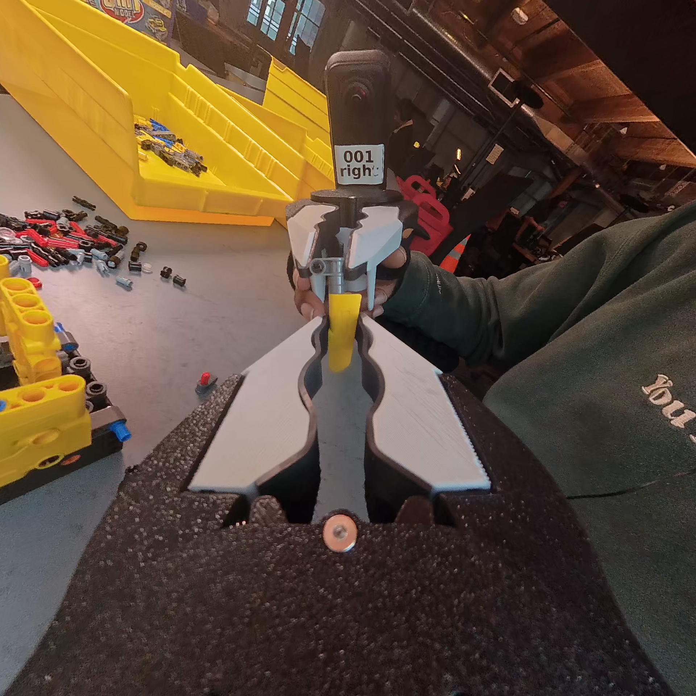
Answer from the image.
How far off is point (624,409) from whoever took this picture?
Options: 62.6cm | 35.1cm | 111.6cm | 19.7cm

19.7cm

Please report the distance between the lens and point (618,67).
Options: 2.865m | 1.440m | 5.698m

2.865m

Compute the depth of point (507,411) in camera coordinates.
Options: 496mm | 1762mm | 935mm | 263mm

263mm

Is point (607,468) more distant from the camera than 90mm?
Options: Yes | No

Yes

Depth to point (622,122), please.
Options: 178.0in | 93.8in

178.0in

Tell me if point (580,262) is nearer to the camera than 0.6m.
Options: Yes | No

Yes

